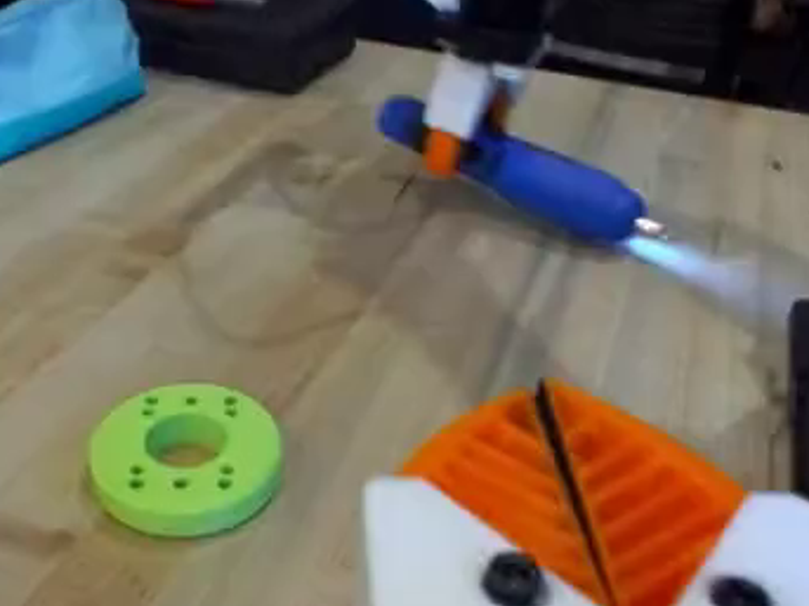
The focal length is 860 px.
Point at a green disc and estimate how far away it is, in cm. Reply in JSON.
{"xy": [182, 453], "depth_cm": 41.3}
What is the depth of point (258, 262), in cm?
56.5
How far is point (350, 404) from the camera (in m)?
0.453
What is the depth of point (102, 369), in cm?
46.8
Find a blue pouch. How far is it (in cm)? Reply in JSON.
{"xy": [36, 71], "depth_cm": 68.8}
